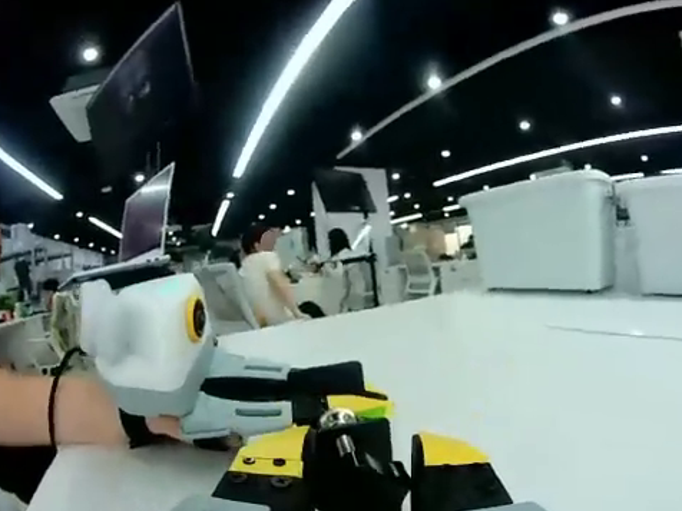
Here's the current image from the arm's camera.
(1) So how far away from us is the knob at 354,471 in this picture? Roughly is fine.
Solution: 8 centimeters.
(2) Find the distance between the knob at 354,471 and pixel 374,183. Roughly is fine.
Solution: 507 centimeters.
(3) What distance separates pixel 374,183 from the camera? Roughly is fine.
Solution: 496 centimeters.
